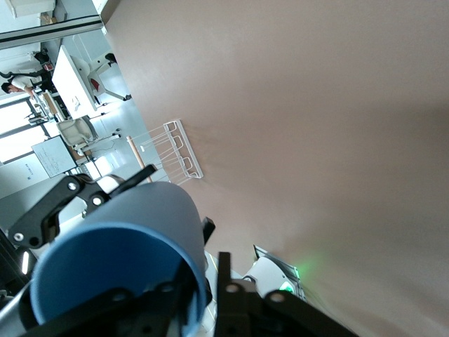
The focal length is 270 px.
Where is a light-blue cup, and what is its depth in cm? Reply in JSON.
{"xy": [130, 246], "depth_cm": 18.6}
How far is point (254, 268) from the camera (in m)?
0.91
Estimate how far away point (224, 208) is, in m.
1.01
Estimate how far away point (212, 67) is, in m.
0.67
